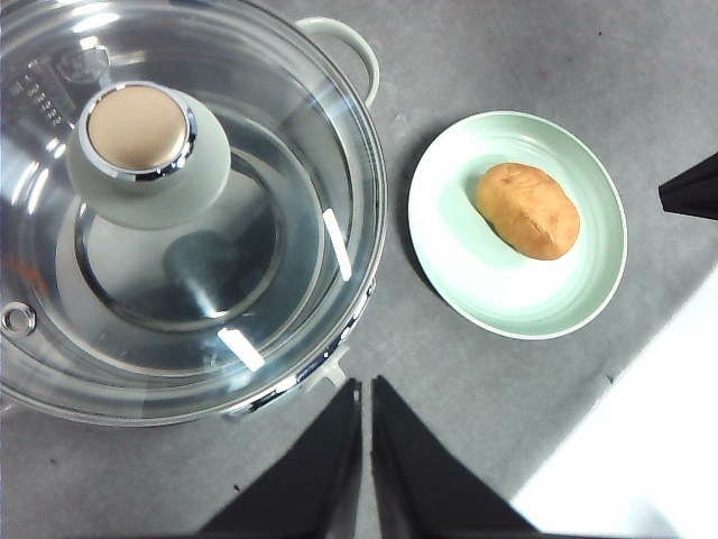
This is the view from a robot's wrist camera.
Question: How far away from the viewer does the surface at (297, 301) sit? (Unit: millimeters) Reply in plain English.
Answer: The camera is separated from the surface at (297, 301) by 351 millimeters.

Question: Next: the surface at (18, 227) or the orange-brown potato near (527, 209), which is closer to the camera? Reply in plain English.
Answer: Measured from the camera, the closer of the surface at (18, 227) and the orange-brown potato near (527, 209) is the surface at (18, 227).

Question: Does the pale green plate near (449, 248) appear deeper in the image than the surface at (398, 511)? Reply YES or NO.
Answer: YES

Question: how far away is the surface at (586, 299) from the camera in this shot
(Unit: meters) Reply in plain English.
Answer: Relative to the camera, the surface at (586, 299) sits at a depth of 0.45 meters.

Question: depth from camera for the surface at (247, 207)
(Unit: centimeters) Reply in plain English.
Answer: Seen from the camera, the surface at (247, 207) lies at a depth of 38 centimeters.

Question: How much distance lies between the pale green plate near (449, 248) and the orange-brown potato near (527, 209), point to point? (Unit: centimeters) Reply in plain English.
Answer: The pale green plate near (449, 248) and the orange-brown potato near (527, 209) sit about 7 centimeters from each other.

